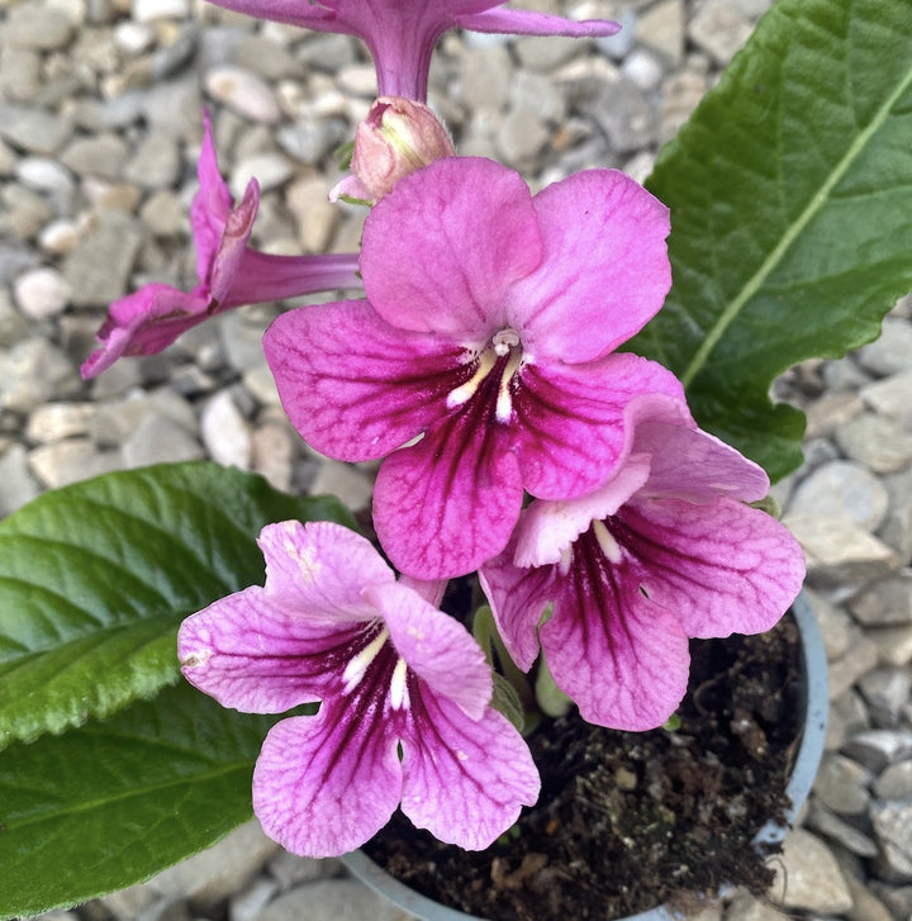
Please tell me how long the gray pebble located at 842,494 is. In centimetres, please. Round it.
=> 2 cm
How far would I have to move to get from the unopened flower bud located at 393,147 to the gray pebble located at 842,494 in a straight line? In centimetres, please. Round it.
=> 19 cm
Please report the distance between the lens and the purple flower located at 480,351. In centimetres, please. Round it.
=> 17 cm
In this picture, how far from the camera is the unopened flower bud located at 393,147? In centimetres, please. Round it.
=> 16 cm
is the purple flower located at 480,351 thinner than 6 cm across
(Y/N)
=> Y
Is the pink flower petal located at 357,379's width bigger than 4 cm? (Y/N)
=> N
